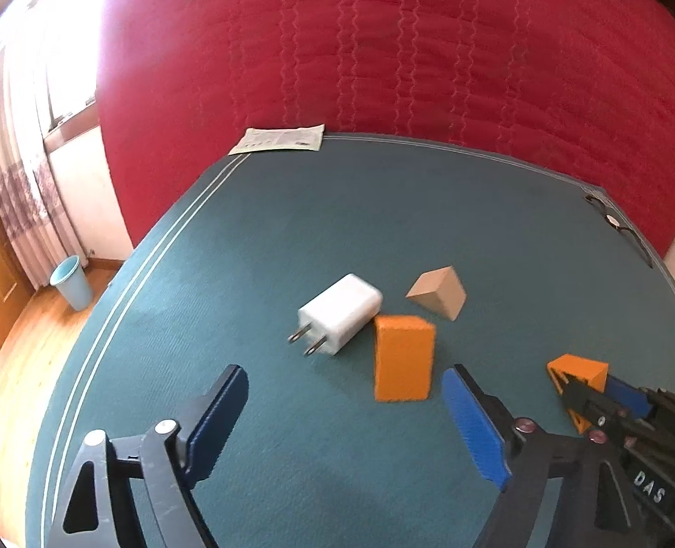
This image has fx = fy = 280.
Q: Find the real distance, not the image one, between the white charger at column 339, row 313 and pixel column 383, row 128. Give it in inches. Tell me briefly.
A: Approximately 16.7in.
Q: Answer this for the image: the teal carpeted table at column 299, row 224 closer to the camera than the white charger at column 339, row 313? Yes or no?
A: no
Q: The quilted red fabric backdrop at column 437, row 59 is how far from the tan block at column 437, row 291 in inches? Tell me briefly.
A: Roughly 17.2in.
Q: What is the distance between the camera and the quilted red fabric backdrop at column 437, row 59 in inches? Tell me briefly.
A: 14.3in from the camera.
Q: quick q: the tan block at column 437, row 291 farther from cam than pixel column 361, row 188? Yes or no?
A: no
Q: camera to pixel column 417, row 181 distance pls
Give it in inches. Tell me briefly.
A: 13.1in from the camera.
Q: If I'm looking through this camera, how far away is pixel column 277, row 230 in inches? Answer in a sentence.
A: That's 10.2in.
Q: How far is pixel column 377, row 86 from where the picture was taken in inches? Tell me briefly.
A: Looks like 16.3in.
